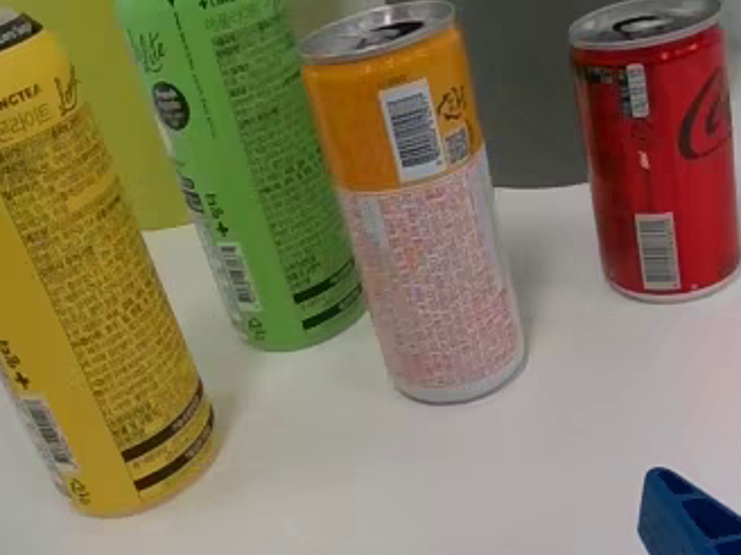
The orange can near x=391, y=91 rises 13 cm from the table.
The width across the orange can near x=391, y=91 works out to 5 cm.
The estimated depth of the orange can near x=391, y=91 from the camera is 26 cm.
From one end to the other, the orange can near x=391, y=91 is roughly 14 cm.
